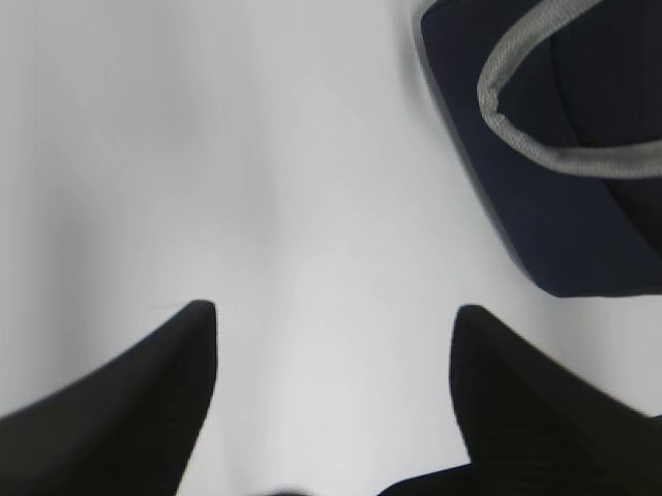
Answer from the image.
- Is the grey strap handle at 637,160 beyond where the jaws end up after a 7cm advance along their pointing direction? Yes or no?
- yes
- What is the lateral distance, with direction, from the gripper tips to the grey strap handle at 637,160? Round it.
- Estimate: 6in right.
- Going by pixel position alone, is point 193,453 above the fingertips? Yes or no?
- No.
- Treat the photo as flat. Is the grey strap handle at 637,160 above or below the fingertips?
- The grey strap handle at 637,160 appears above the fingertips in the photo.
